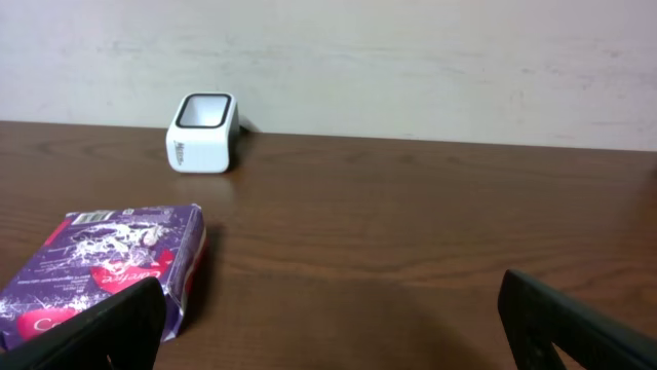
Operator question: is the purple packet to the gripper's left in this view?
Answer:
yep
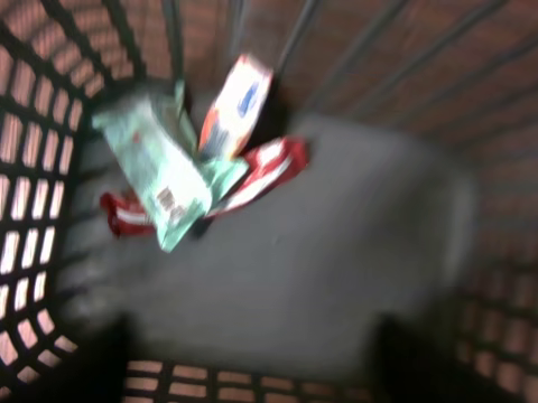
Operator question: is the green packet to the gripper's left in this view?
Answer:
yep
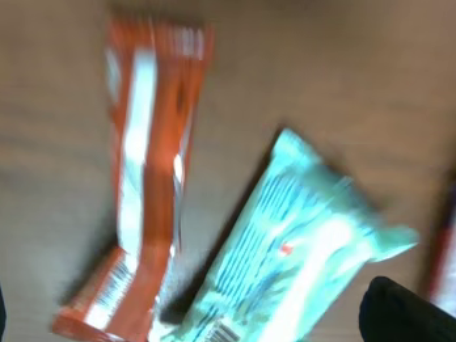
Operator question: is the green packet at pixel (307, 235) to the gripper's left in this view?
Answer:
nope
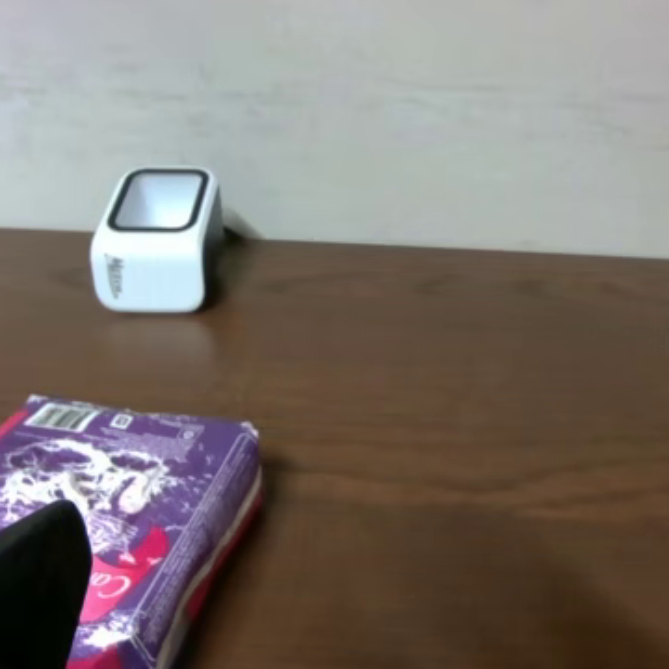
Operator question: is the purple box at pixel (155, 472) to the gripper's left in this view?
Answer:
yep
